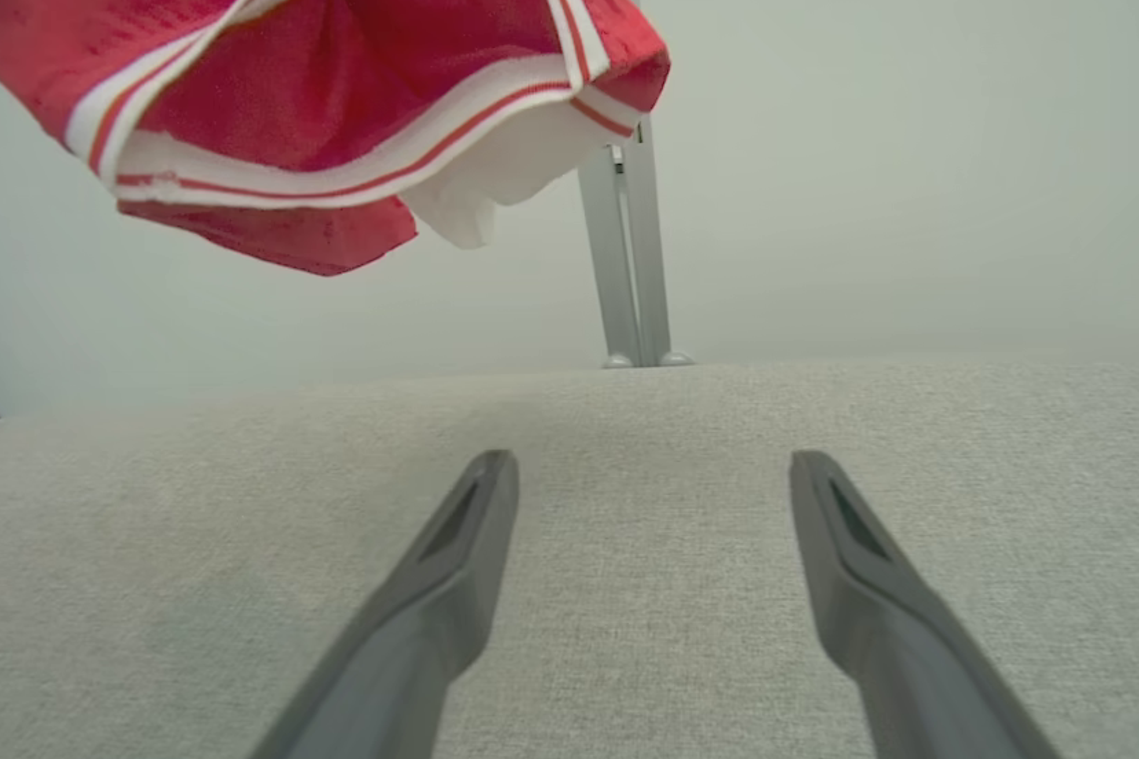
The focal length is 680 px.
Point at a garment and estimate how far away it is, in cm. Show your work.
Position in the image: (307, 77)
Endpoints: (19, 98), (656, 98)
Span in the image = 656 - 19 = 637 px
Physical span ≈ 17.3 cm
Distance = focal length × physical span / span in the image = 680 × 17.3 / 637 = 18.5 cm
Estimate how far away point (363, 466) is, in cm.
37.9
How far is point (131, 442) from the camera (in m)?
0.453
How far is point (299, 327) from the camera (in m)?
0.823
